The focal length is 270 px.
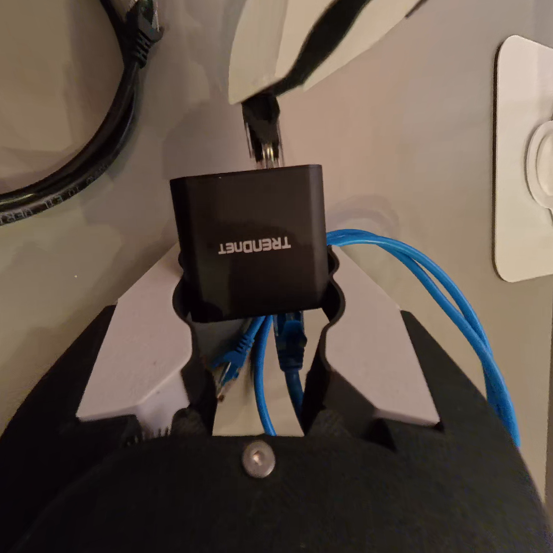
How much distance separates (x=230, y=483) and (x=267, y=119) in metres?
0.096

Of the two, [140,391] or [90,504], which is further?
[140,391]

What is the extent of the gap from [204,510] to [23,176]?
152mm

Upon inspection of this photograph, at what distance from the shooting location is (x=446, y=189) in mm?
246

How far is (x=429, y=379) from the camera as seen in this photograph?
0.235 feet

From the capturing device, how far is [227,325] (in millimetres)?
167

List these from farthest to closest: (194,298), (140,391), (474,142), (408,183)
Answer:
1. (474,142)
2. (408,183)
3. (194,298)
4. (140,391)

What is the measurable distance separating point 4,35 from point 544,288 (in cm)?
48.6

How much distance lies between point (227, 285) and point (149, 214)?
0.077 m

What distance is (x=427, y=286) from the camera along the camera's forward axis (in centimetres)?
18.2

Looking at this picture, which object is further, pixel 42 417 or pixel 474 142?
pixel 474 142

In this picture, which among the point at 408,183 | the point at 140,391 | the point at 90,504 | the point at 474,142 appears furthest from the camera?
the point at 474,142

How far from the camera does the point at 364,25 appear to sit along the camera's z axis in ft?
0.279

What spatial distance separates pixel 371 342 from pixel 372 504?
40mm

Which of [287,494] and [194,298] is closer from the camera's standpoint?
[287,494]

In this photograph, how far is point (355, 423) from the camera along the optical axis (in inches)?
2.73

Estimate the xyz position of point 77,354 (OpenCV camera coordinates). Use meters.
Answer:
(-0.053, 0.021, 0.070)

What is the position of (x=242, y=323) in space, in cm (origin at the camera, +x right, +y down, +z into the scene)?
(-2.3, 2.9, 17.1)

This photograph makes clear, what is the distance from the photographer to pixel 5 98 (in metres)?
0.111

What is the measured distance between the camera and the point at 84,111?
12.4cm

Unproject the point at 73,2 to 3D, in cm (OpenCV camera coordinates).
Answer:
(-9.6, -12.8, 11.8)

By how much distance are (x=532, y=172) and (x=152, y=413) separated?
1.253 feet

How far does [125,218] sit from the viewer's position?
0.448 ft
